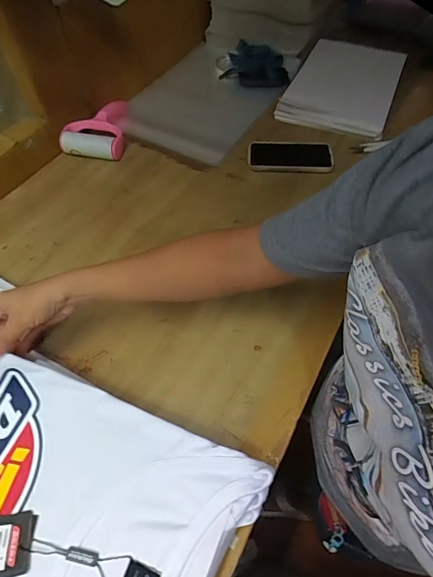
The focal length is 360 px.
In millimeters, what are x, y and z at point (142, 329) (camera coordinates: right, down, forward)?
(-103, 57, 505)

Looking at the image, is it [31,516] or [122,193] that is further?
[122,193]

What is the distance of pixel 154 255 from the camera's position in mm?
407

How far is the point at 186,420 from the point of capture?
435mm

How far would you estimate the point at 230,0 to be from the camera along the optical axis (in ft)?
2.881

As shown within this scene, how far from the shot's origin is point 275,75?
85.0 centimetres

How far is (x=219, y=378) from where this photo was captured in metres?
0.467

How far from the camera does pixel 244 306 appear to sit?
1.681 feet

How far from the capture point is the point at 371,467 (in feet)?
0.974

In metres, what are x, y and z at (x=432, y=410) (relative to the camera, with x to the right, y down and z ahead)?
(0.143, 0.080, 0.239)

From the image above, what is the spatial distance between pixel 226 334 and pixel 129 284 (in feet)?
0.525

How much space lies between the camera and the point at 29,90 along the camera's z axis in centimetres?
65.8

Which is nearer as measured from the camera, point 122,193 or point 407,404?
point 407,404

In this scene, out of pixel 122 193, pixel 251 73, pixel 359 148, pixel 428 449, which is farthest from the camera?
pixel 251 73

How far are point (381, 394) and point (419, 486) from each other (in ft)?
0.218

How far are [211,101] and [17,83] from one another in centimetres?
40.6

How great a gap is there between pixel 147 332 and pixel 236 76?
67.7 cm

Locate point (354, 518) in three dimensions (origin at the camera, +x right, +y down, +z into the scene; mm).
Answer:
(163, 270, 427)

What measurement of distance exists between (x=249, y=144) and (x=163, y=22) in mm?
514

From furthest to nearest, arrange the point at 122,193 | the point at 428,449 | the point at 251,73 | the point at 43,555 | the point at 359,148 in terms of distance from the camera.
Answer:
the point at 251,73 > the point at 359,148 > the point at 122,193 > the point at 43,555 > the point at 428,449

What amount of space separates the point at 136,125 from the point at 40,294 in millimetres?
506

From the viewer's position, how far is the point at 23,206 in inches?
24.76

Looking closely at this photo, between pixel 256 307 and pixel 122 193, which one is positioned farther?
pixel 122 193
